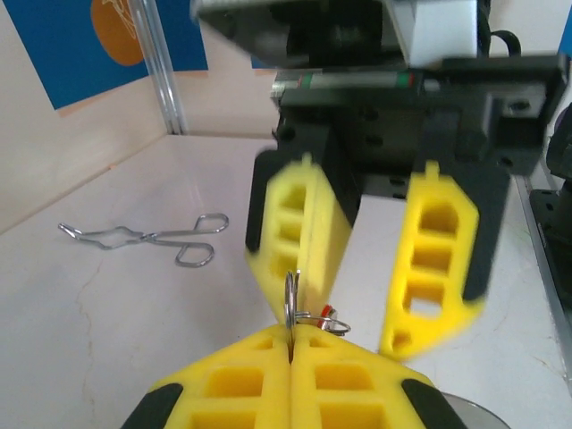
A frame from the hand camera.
Operator: how far between pixel column 416, row 135 and pixel column 160, row 73
Measure in centimetres. Number only.
Robot: 83.2
Operator: What's the depth to pixel column 416, row 135 (centimetres)? Number only.
Robot: 11.9
Operator: Can you tell me which is farther away, pixel column 270, row 399 or pixel column 21, row 42?
Robot: pixel column 21, row 42
Operator: Judging by depth only, is pixel column 37, row 44 nearer to the viewer than pixel column 192, row 346?
Robot: No.
